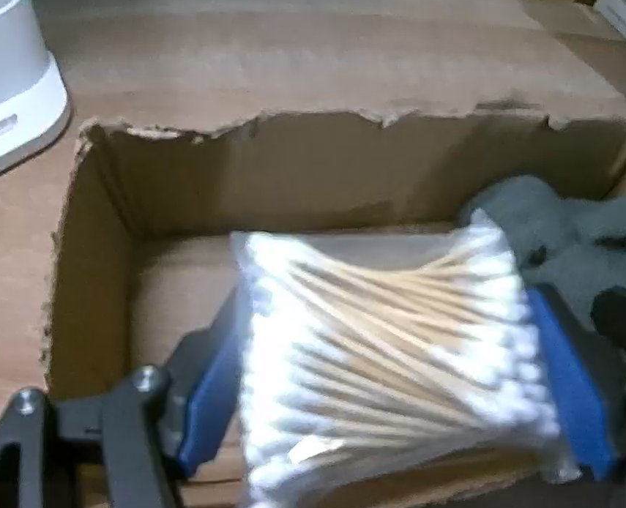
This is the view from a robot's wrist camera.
Depth reading at the surface at (487, 394)? Measure in cm. Number only. 9.0
How far into the scene is the surface at (310, 113), counting from the camera? Measure in cm. Number only. 15.0
Determine the distance from the surface at (328, 124) to the surface at (179, 81). Measure in cm. Number only. 15.5
How far from the surface at (572, 236) is the surface at (310, 113)? Measure in cm. Number only. 11.5
